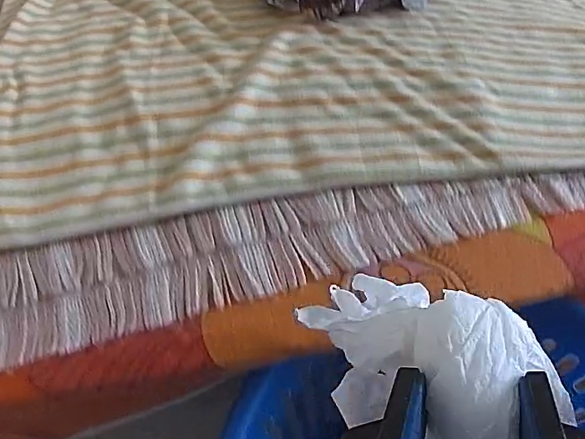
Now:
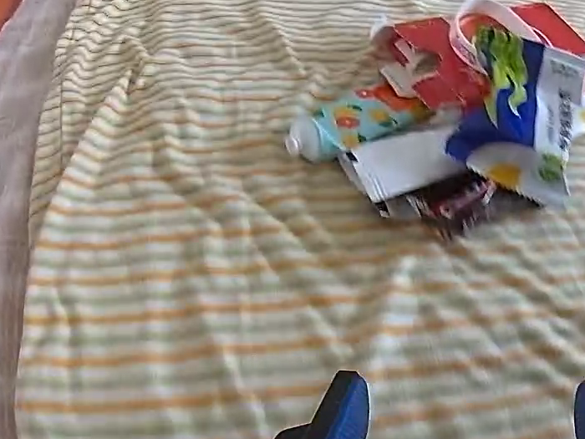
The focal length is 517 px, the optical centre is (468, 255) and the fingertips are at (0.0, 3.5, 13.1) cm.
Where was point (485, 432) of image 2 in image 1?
[336, 148]
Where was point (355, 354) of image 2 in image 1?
[234, 87]
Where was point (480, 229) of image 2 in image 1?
[350, 19]
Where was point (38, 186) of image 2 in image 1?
[5, 14]
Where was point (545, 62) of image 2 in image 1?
out of view
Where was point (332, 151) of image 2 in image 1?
out of view
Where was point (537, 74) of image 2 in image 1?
out of view
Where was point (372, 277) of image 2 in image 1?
[257, 44]
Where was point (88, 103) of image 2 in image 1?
out of view
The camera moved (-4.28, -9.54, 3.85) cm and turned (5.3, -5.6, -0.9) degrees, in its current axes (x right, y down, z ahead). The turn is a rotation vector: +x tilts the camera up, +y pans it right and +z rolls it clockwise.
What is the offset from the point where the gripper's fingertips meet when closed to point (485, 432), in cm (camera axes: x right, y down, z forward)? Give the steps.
Same point in image 1: (336, 148)
Lens distortion: small
Corrected for the turn = (336, 148) rotated by (-5.3, 5.6, 0.9) degrees = (391, 197)
Shift in y = 197 − 432 = -235 px
Pixels from centre = 197 − 255 = -58 px
Depth = (focal length × move down − pixels from centre × move ahead) / shift = (517 × (-9.54) − (-58) × 3.85) / (-235) = (-4932.18 − (-223.3)) / (-235) = -4708.88 / (-235) = 20.0 cm
Right of the camera ≈ 0.7 cm
Down from the camera ≈ 7.2 cm
Offset = (right, down, depth) − fingertips = (0.7, 7.2, 20.0) − (0.0, 3.5, 13.1) = (0.7, 3.7, 6.9) cm
Would the fingertips close on that exact spot? no
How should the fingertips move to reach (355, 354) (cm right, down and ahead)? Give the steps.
Same point in image 1: (234, 87)
Lens distortion: too large to triangulate
Estimated depth ≈ 18.9 cm
Right of the camera ≈ -4.3 cm
Down from the camera ≈ 3.7 cm
Offset = (right, down, depth) − fingertips = (-4.3, 3.7, 18.9) − (0.0, 3.5, 13.1) = (-4.3, 0.2, 5.8) cm
Would the fingertips close on that exact spot? no
